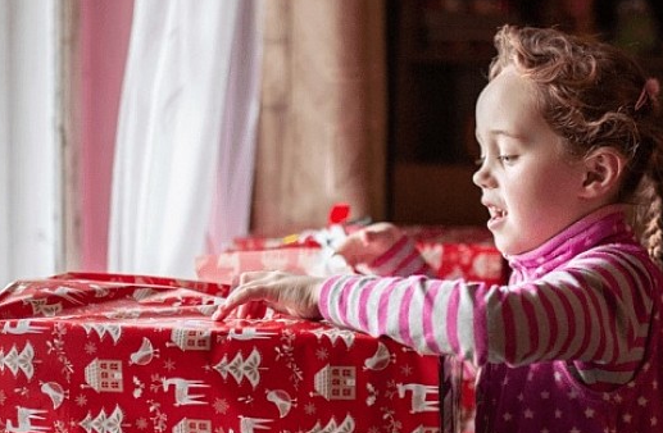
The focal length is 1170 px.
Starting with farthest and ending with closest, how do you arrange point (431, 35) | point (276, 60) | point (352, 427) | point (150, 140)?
point (431, 35) → point (276, 60) → point (150, 140) → point (352, 427)

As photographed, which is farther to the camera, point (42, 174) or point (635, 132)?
point (42, 174)

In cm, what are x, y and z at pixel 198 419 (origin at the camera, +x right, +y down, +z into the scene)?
(-11, 16, 92)

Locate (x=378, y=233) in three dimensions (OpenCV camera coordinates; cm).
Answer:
(5, 2, 134)

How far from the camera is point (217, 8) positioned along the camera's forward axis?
189 centimetres

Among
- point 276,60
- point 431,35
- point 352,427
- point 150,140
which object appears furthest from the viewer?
point 431,35

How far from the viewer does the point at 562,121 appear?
40.9 inches

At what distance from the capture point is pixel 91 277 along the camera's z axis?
3.64 feet

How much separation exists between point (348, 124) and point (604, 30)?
964 millimetres

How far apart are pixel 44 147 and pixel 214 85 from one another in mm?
287

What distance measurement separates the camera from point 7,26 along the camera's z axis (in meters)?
1.85

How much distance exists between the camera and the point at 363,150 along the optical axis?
2.24 metres

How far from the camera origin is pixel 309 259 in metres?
1.48

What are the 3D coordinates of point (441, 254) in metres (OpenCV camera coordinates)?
(0.16, 0.06, 1.71)

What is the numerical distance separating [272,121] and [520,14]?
0.80 meters

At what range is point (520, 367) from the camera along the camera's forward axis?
1027mm

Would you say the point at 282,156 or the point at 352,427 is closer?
the point at 352,427

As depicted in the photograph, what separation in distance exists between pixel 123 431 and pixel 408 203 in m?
1.87

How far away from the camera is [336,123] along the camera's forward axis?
7.26 feet

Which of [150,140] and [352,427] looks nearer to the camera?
[352,427]

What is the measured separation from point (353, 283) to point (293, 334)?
0.07m

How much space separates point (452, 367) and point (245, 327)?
19 centimetres

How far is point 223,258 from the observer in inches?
61.2
